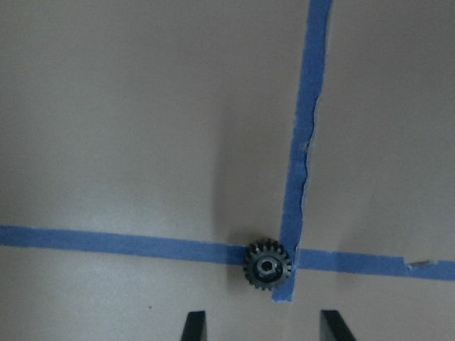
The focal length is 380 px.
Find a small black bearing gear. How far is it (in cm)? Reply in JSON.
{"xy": [268, 265], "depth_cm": 17.4}
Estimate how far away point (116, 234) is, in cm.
17.8
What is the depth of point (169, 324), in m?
0.19
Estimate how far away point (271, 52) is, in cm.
16.0
